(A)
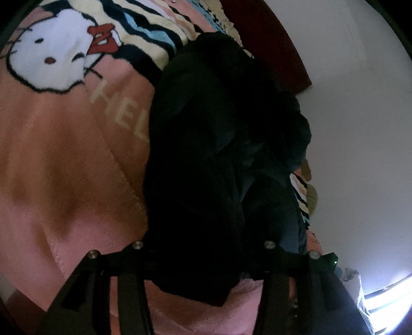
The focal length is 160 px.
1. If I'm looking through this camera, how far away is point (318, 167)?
approx. 1022 millimeters
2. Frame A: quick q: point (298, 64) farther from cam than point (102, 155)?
yes
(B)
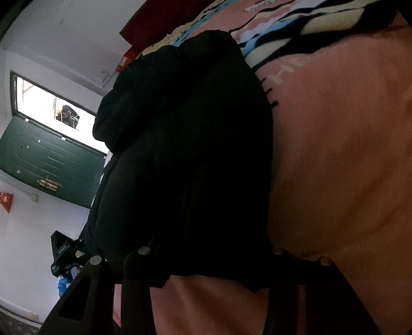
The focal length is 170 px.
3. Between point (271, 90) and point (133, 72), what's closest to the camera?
point (271, 90)
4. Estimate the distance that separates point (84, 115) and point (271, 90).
approx. 3342 millimeters
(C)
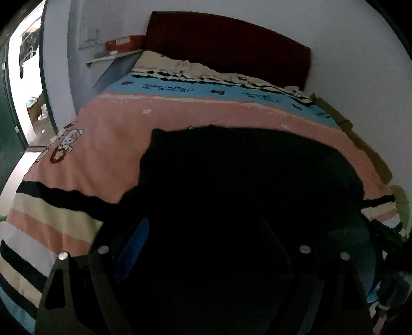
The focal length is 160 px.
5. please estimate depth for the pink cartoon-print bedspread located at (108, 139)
approx. 339 millimeters
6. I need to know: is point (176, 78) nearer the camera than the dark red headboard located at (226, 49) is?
yes
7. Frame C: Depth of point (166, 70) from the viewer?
approx. 872 millimeters
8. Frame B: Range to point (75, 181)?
approx. 1616 millimeters
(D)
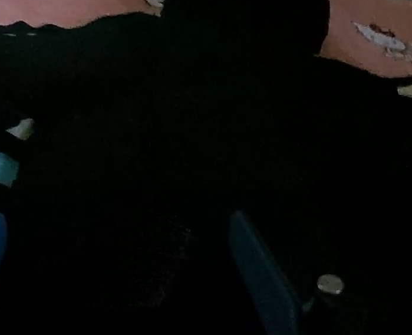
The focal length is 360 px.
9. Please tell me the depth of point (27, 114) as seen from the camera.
approx. 320 millimeters
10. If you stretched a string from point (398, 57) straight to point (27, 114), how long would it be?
approx. 784 millimeters
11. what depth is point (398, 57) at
approx. 736 millimeters
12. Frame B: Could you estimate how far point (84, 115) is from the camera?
approx. 2378 millimeters
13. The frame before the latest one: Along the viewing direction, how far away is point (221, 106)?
approx. 594 millimeters
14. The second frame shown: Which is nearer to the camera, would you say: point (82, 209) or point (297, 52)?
point (297, 52)
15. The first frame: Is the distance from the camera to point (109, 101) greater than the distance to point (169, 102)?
no
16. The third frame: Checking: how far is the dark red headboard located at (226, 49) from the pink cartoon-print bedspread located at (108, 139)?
approx. 1141 millimeters
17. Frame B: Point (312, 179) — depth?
approx. 77 millimeters
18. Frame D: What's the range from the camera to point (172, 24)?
approx. 473 millimeters
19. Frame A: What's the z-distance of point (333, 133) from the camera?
approx. 1019 millimeters
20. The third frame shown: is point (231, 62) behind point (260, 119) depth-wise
yes
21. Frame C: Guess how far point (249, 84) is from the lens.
approx. 926 millimeters
